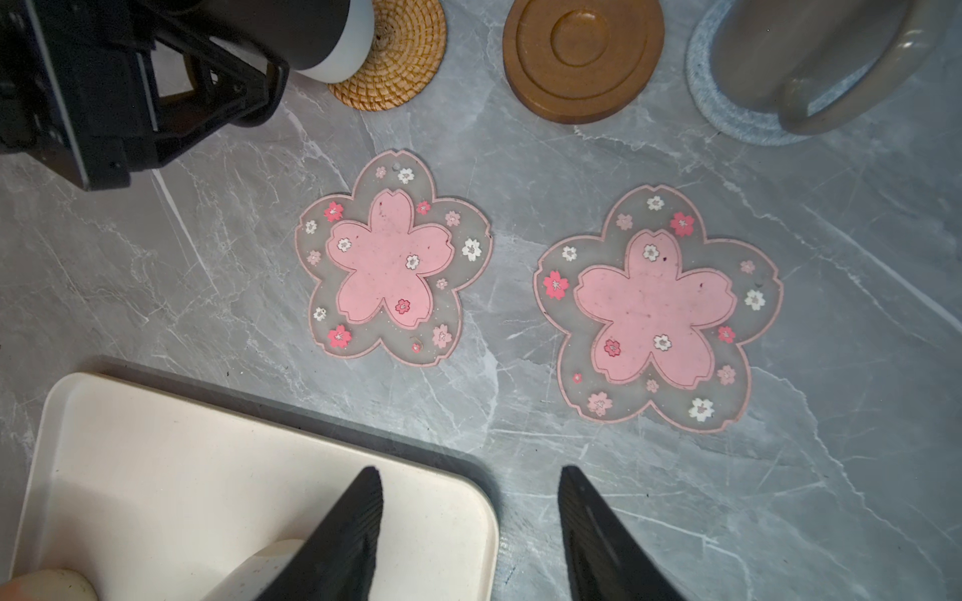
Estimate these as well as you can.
State the gripper-frame displacement from the fingertips to the dark wooden coaster @ (x=582, y=56).
Answer:
right by 3.3 in, up by 4.7 in, forward by 8.7 in
Say whether the tall grey mug @ (x=812, y=51) is left of the gripper. (yes/no)
Answer:
no
State the up/down offset of the rattan coaster @ (x=406, y=63) from the gripper's pointing line in the gripper's frame.
Answer:
up by 4.6 in
Where is the grey-blue coaster @ (x=729, y=119) left-right relative to the gripper fingers, and how far?
Answer:
right by 6.9 in
To get my fingers lined up with the tray @ (x=131, y=442), which way and how far do I move sideways?
Answer:
left by 10.9 in
how far do the fingers have to go forward to get to the tray @ (x=131, y=442)
Answer:
5.4 in
